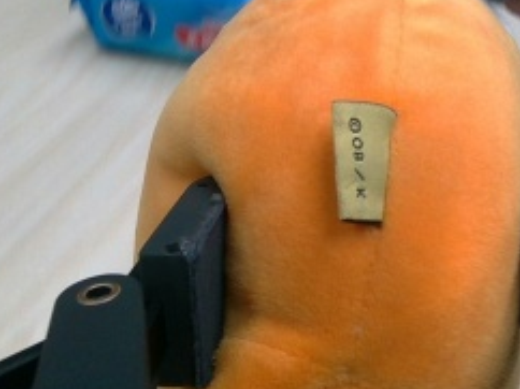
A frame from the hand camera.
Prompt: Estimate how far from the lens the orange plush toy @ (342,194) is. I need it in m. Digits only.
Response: 0.074

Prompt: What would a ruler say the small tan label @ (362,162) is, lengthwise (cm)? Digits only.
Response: 1.9

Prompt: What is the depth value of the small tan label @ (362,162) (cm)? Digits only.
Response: 7.5

